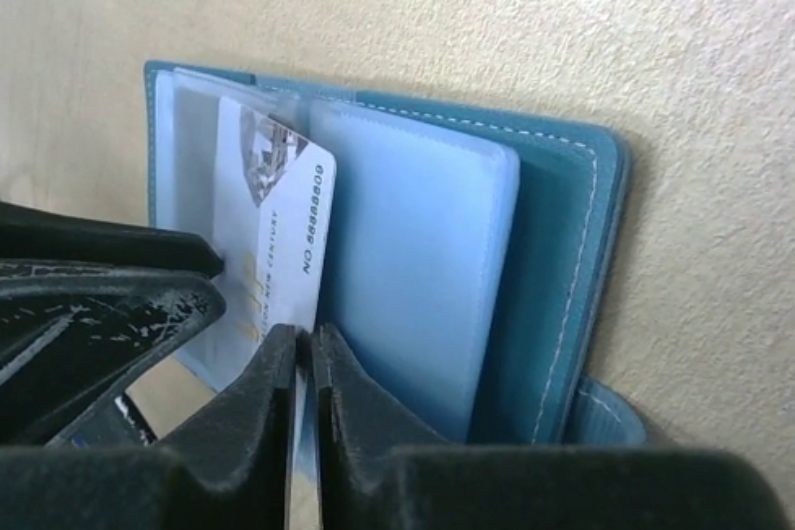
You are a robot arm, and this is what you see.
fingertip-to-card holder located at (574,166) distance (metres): 0.073
